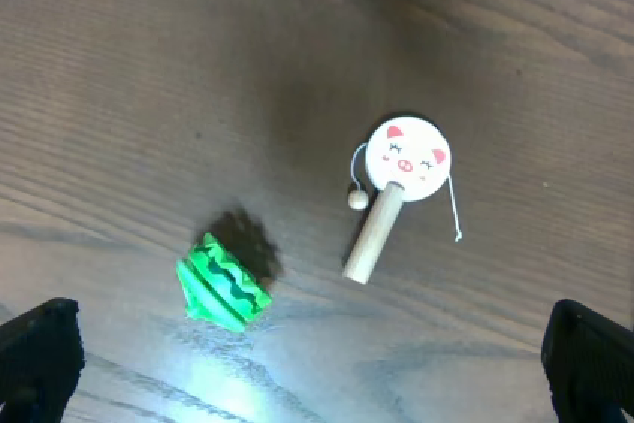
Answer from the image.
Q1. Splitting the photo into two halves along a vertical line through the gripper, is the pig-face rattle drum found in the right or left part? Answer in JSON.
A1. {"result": "right"}

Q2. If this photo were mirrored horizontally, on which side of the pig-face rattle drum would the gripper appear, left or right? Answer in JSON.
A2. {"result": "right"}

